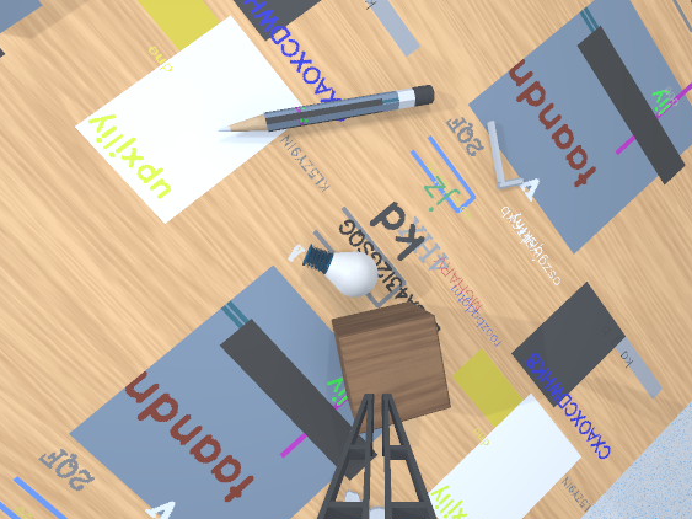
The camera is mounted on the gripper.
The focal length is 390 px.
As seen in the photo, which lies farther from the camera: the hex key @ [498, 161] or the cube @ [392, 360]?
hex key

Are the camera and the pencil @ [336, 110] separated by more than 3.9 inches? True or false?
True

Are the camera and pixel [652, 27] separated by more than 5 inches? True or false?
True

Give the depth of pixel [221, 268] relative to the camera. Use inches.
9.1

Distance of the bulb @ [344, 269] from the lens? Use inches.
8.5

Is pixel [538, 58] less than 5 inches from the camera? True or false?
False

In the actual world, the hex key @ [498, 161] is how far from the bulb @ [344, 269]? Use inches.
4.9

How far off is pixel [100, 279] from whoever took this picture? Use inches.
8.8

